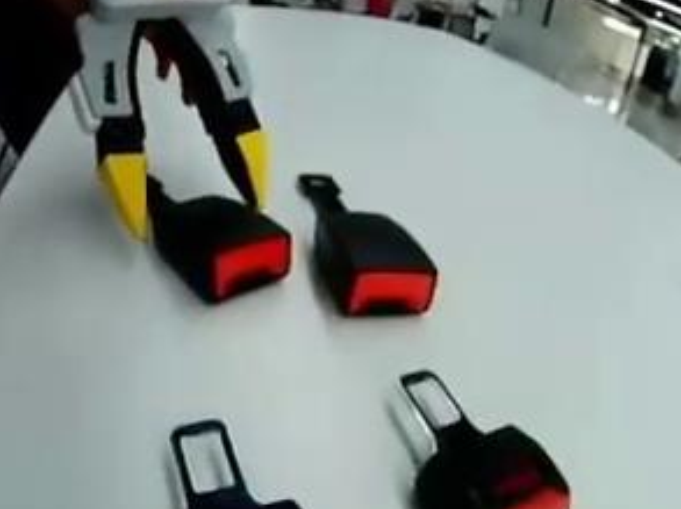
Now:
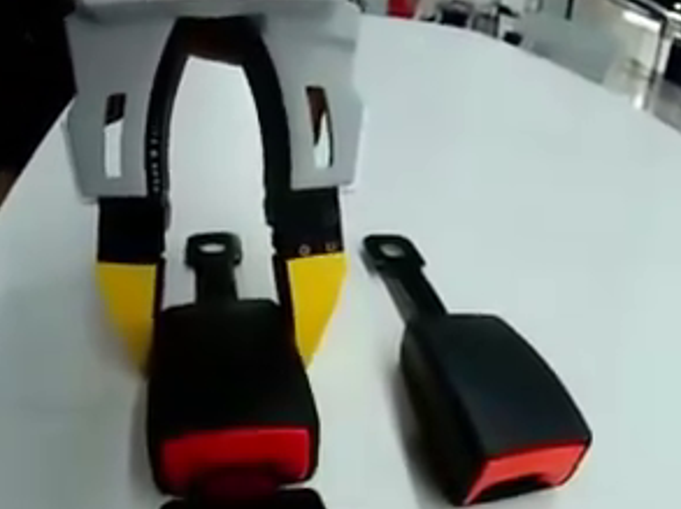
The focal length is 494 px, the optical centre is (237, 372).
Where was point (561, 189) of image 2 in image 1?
[475, 153]
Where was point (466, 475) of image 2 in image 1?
[346, 288]
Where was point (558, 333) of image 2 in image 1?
[442, 237]
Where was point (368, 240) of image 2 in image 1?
[301, 177]
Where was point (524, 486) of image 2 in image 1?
[396, 309]
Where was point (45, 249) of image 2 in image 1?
[61, 179]
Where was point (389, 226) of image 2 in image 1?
[319, 169]
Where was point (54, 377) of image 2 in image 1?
[73, 249]
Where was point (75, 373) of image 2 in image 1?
[89, 246]
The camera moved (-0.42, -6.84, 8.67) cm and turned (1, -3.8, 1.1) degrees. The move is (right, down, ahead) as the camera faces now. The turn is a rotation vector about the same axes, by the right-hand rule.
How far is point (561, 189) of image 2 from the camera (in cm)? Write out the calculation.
Match in image 1: (475, 153)
Lens distortion: too large to triangulate
Depth by eye ≈ 32.5 cm
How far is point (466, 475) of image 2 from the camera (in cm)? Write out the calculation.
Match in image 1: (346, 288)
Lens distortion: too large to triangulate
Depth by eye ≈ 13.7 cm
